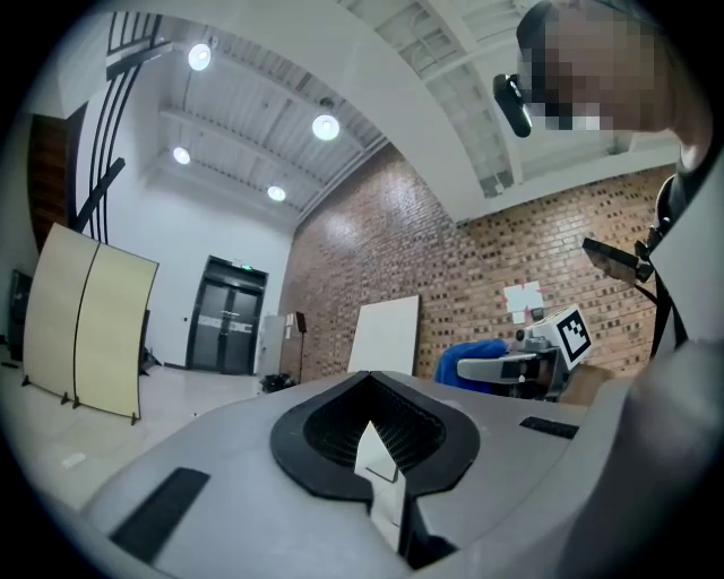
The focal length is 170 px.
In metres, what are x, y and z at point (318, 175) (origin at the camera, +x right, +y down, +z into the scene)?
(-1.558, -3.604, 4.813)

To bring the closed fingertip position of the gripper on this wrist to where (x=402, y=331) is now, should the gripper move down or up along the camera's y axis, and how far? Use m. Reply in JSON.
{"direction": "down", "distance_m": 0.412}

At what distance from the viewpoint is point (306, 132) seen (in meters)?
3.439

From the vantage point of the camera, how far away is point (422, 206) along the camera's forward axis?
7.044 feet

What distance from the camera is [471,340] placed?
1.365 m

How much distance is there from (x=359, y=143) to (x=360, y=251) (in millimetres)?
3138

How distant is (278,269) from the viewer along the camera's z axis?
547.8cm

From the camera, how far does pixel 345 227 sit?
343.7cm

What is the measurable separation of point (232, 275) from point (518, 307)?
6.314m

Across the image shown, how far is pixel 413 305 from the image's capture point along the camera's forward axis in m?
1.813

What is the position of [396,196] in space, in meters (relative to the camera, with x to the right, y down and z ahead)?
(0.477, -1.502, 2.581)

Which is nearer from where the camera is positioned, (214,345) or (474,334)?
(474,334)

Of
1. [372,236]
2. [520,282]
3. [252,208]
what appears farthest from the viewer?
[252,208]

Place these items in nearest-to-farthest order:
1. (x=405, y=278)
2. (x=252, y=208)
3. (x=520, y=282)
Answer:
(x=520, y=282), (x=405, y=278), (x=252, y=208)

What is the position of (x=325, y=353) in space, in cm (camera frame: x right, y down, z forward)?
(-72.6, 113.4, 282.3)

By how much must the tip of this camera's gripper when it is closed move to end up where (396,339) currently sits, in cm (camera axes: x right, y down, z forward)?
(30.6, 50.1, 166.9)

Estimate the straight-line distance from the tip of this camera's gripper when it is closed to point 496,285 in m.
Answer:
1.668

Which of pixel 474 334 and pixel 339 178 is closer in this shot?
pixel 474 334

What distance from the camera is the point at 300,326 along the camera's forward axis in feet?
10.112

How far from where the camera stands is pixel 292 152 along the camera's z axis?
3951 millimetres

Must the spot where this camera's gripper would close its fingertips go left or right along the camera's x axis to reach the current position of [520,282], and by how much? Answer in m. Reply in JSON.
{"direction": "right", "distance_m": 1.298}

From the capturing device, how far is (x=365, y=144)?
376.5 cm

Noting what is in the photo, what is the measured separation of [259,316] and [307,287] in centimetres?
231.5

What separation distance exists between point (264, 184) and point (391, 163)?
15.197 ft

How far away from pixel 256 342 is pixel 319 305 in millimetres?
3081

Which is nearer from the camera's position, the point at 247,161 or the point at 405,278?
the point at 405,278

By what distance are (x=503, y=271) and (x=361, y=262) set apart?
77.93 inches
